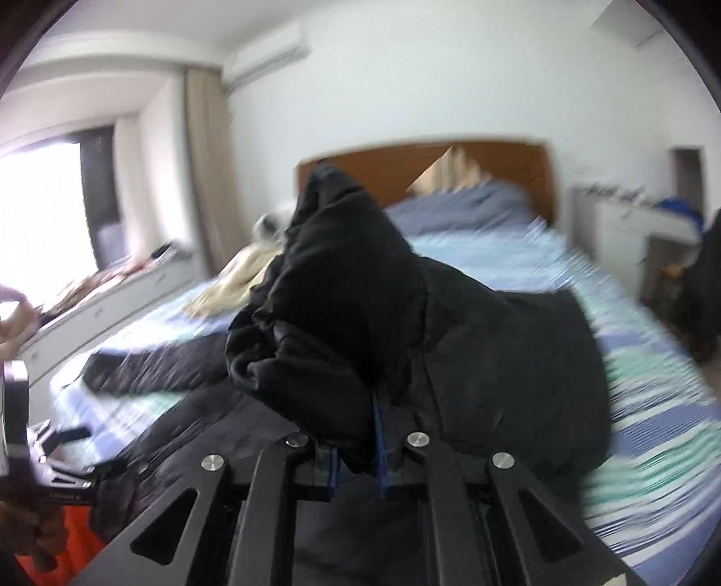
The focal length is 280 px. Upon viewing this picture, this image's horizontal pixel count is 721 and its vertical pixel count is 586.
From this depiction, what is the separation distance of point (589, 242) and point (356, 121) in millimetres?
1797

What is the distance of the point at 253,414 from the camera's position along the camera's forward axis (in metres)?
0.328

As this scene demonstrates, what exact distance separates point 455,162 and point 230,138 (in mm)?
2033

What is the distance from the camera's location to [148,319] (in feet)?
2.656

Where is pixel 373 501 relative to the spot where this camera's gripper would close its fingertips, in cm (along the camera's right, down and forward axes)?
(1.4, 12.5, 6.6)

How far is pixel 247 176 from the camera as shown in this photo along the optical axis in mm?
2244

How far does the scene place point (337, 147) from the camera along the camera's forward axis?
183.8 centimetres

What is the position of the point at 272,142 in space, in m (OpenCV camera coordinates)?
(-0.729, -1.471, 2.010)

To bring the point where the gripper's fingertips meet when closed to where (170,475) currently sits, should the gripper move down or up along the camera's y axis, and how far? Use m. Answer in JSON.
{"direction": "down", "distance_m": 0.148}

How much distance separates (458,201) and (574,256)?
73.2 cm

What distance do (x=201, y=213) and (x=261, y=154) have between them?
29.54 inches

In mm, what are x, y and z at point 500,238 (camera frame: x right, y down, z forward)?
(665, -337, 1125)

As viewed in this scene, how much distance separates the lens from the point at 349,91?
5.250 feet

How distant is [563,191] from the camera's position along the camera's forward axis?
1372 mm

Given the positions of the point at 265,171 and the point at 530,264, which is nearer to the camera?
the point at 530,264

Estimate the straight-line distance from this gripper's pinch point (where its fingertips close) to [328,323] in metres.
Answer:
0.046

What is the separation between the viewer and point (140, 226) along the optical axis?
6.752ft

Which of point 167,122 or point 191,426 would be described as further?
point 167,122

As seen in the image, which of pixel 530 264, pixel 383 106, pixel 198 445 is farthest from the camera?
pixel 383 106

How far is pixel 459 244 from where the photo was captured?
3.634 ft

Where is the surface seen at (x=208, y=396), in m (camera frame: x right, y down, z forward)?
(-0.228, 0.132, 0.370)

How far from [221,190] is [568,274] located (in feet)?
8.320

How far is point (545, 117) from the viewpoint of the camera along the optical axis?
1.184 metres

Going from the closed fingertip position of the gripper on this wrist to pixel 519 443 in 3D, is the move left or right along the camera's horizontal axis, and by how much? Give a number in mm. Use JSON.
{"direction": "right", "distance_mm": 84}

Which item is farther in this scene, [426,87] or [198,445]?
[426,87]

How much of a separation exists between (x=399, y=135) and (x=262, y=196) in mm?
1343

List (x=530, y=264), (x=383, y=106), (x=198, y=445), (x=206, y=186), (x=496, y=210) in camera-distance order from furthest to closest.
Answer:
1. (x=206, y=186)
2. (x=383, y=106)
3. (x=496, y=210)
4. (x=530, y=264)
5. (x=198, y=445)
